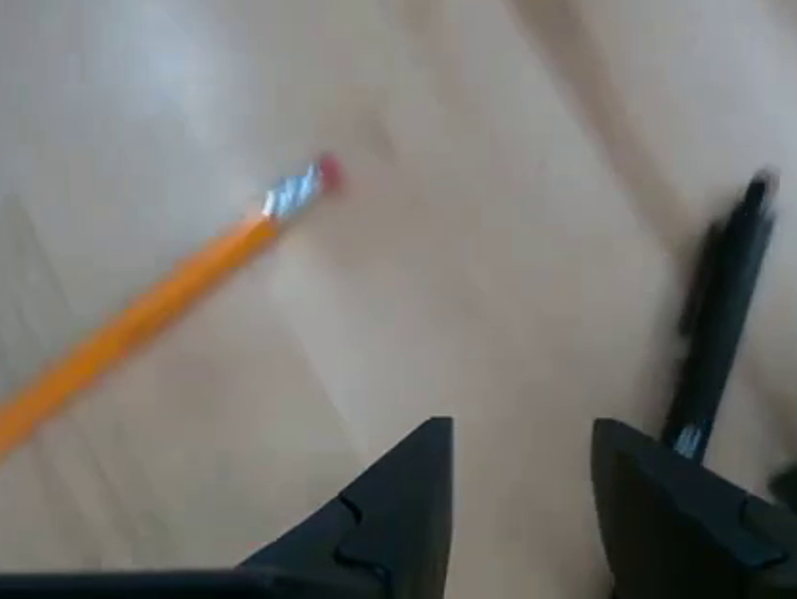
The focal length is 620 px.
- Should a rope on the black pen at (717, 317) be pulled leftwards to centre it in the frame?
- yes
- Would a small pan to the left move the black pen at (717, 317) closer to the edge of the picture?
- yes
